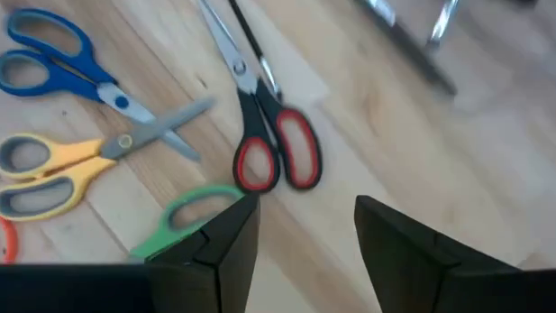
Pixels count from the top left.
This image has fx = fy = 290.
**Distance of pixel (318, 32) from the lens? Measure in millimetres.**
260 mm.

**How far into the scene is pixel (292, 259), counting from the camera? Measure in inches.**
9.9 in.

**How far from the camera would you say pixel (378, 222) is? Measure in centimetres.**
8.3 cm.

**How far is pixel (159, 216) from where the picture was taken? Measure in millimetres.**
249 mm.

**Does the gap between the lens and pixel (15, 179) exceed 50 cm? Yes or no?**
No.

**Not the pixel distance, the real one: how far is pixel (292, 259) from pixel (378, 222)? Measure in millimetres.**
183 mm.

